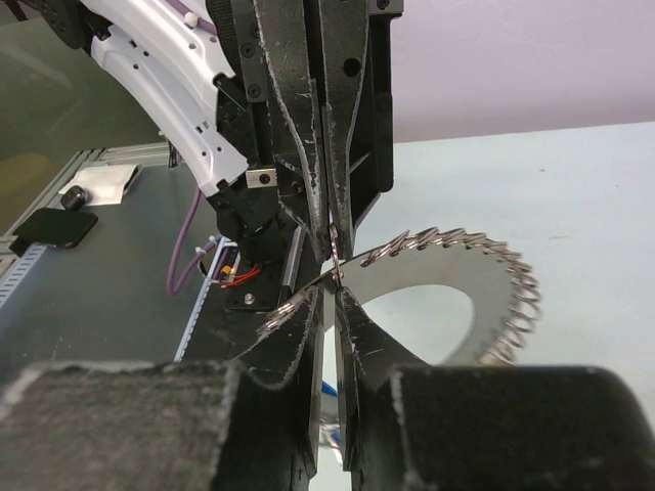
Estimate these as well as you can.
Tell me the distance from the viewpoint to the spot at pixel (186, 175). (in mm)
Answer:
I'd say 769mm.
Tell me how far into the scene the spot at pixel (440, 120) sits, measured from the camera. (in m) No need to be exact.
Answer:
Looks like 0.73m.
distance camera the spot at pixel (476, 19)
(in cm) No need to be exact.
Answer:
60cm, roughly.
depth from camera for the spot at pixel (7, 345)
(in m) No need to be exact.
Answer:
0.56m or so.
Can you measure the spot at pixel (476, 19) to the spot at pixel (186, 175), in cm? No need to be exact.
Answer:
Close to 57cm.
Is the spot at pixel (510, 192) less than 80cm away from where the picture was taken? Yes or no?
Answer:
Yes.
